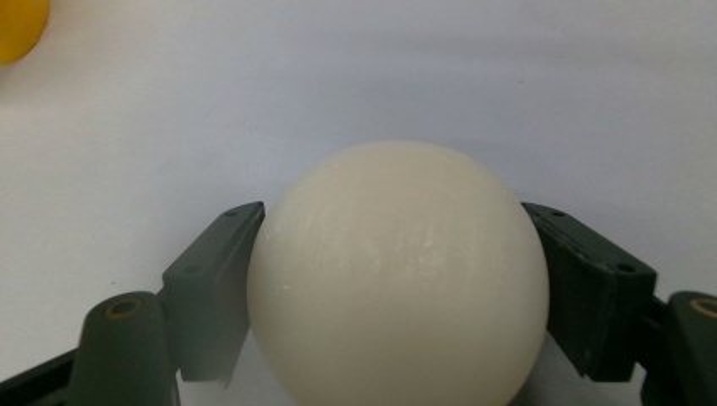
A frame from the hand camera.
> Does the camera see the spot at pixel 430,100 from a shorter distance than the spot at pixel 594,246?
A. No B. Yes
A
> I'm wondering how far the spot at pixel 646,58 is from the white ball at 398,273.
A. 241 mm B. 127 mm
B
> In this picture, how far from the camera is the white ball at 398,273?
A. 139 mm B. 65 mm C. 30 mm
B
> What depth would a depth sensor at the camera report for the spot at pixel 646,58?
A. 125 mm B. 28 mm C. 265 mm D. 59 mm
A
> Is the spot at pixel 467,120 more than 50 mm from where the picture was taken?
A. Yes B. No
A
> Which is farther from the spot the photo was taken from, the spot at pixel 396,244 or the spot at pixel 21,19?
A. the spot at pixel 396,244 B. the spot at pixel 21,19
B
> Please estimate how far the spot at pixel 467,120 lies from the spot at pixel 396,244.
A. 76 mm B. 111 mm
A
> What's the camera depth reading for the spot at pixel 330,230?
A. 69 mm B. 117 mm
A
